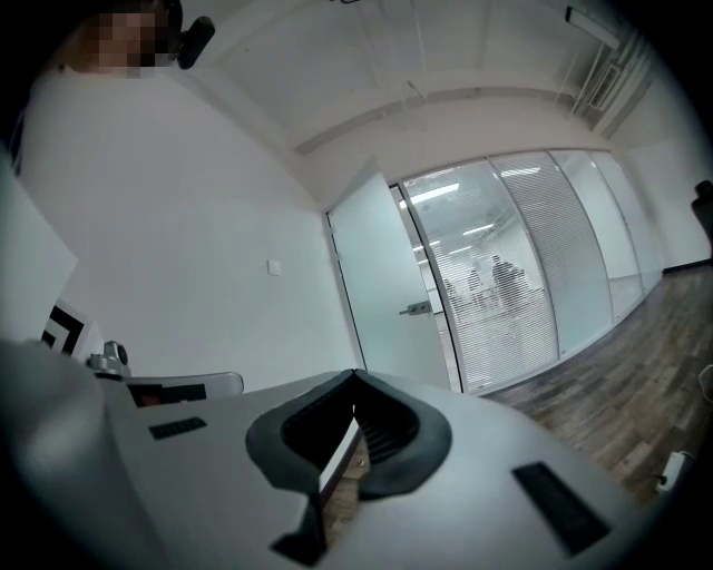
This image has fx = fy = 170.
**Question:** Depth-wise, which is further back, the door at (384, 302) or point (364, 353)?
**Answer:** point (364, 353)

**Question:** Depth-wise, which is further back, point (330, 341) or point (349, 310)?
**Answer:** point (349, 310)

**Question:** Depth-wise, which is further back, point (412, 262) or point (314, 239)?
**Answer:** point (314, 239)

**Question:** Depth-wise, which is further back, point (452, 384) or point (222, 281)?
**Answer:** point (452, 384)

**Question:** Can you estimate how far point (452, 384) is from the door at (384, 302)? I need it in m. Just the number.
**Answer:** 1.05

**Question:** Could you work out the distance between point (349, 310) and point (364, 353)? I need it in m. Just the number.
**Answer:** 0.47

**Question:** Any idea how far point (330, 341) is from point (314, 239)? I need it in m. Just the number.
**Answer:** 0.94

